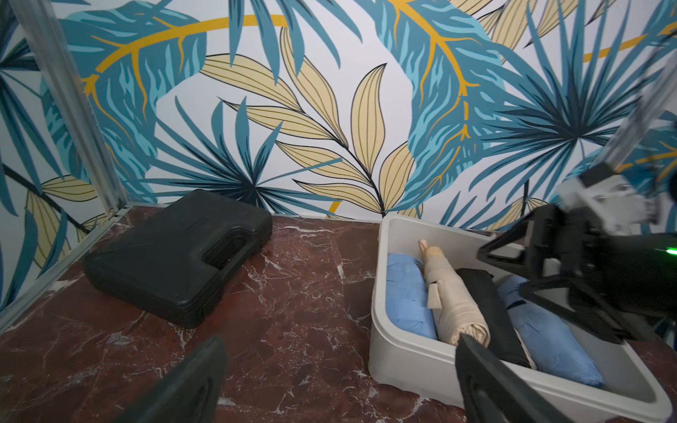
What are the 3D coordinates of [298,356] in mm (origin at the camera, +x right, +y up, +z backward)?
(-58, -199, -345)

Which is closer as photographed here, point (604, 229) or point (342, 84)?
point (604, 229)

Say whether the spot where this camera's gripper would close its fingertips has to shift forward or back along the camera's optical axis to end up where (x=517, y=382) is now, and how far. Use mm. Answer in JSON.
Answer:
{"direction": "back", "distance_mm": 27}

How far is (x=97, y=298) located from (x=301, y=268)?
1.050 feet

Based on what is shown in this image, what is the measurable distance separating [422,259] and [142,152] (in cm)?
62.2

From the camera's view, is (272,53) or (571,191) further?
(272,53)

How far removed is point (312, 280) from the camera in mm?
454

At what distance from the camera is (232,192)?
591mm

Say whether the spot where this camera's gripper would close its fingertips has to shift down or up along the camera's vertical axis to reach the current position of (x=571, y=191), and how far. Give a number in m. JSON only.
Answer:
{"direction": "up", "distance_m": 0.069}

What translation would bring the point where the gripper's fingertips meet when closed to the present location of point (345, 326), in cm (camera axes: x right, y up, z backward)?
(1.2, -13.0, -29.7)

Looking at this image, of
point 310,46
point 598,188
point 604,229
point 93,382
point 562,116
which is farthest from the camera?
point 562,116

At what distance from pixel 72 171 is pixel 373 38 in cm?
64.7

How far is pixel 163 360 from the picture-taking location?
31.6 cm

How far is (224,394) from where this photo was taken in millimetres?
298

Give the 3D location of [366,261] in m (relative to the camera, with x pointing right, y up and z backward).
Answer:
(0.062, -0.104, -0.520)

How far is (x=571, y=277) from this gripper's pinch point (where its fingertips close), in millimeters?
203

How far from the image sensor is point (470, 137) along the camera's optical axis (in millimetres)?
573

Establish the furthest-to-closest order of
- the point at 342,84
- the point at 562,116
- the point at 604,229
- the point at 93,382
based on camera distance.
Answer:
the point at 562,116 > the point at 342,84 > the point at 93,382 > the point at 604,229

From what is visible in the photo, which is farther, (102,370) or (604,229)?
(102,370)

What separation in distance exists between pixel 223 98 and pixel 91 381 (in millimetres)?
456

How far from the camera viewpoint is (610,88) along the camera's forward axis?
53.9cm

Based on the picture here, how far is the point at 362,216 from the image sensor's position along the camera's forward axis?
0.663m

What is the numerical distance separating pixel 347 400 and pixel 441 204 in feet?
1.688

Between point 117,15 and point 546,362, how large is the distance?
812mm

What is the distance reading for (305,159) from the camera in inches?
22.13

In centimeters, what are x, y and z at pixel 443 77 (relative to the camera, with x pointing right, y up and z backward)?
(22.1, 26.3, -49.9)

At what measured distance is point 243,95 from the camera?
0.482 m
